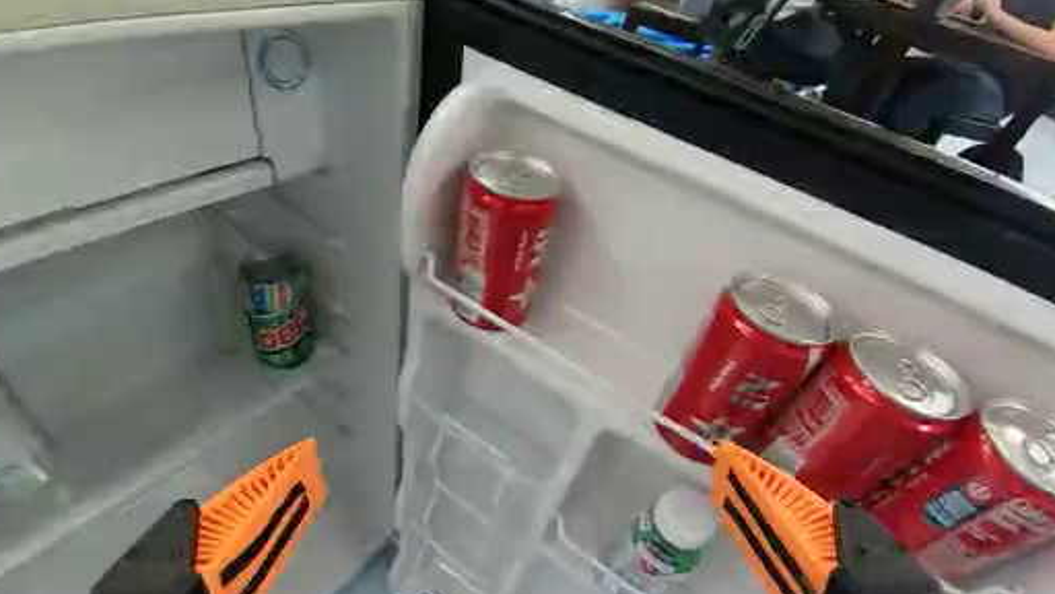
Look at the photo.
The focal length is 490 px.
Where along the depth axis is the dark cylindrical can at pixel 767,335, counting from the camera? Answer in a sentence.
It's roughly 9.0 inches from the lens.
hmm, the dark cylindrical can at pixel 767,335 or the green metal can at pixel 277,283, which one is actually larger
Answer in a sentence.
I think the green metal can.
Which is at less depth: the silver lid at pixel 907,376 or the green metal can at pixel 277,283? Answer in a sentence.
The silver lid is closest.
